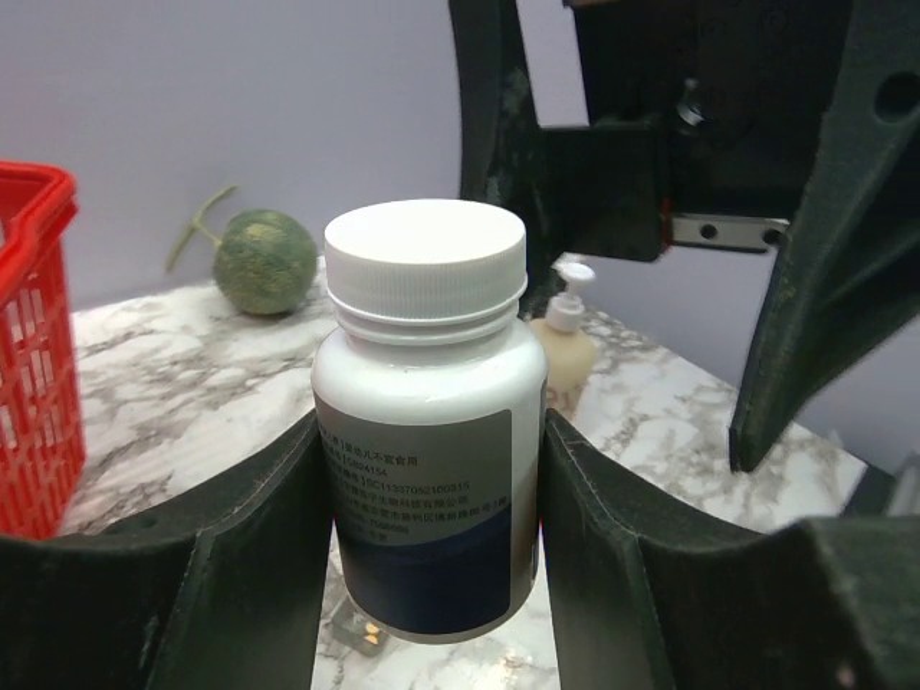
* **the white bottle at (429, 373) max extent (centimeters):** 9.7
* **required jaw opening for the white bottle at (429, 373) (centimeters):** 4.4
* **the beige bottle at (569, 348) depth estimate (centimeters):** 50.4
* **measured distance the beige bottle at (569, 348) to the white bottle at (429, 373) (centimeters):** 41.6
